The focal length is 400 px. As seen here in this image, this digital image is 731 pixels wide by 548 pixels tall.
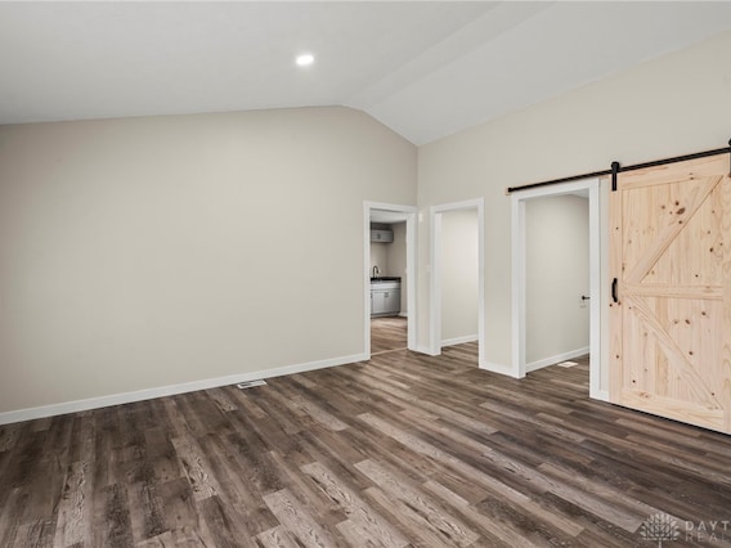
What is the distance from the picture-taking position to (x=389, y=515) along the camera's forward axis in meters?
2.14

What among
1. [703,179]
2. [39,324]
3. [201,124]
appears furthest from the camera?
[201,124]

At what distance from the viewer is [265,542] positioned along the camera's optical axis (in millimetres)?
1959

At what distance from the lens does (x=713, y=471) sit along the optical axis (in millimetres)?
2505

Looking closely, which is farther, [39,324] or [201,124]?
[201,124]

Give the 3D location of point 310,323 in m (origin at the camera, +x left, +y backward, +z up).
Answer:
(0.69, -5.14, -0.63)

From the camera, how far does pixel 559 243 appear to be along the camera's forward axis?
526cm

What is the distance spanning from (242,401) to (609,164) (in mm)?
4190

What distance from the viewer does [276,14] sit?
8.51 ft

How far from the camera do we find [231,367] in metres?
4.60

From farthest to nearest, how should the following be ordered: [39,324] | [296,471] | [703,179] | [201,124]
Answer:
[201,124] > [39,324] > [703,179] > [296,471]

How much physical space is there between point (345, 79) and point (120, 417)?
3872 mm

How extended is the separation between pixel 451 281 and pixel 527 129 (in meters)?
2.77

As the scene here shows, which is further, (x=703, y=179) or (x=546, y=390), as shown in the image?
(x=546, y=390)

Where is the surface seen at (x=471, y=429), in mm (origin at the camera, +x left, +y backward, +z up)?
(-856, -3236, -1249)

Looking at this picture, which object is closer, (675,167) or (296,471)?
(296,471)

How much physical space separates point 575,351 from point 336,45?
4847 millimetres

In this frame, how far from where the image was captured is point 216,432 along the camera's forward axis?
328cm

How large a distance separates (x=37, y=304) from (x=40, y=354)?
0.45 metres

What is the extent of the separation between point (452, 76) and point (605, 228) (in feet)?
7.28

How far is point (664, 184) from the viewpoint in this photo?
11.0 ft

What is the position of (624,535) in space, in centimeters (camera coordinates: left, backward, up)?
(-125, -193, -126)

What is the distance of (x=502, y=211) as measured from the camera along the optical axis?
476 centimetres
